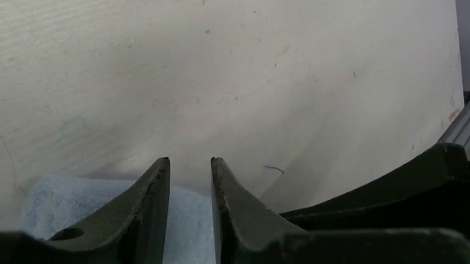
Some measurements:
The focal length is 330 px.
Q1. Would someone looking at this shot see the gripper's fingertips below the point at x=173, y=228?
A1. No.

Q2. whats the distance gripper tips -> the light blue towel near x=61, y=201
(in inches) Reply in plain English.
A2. Straight-line range from the fingertips to the light blue towel: 2.6 in.

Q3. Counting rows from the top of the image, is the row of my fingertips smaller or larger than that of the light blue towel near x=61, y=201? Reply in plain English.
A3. The row number is smaller for the fingertips.

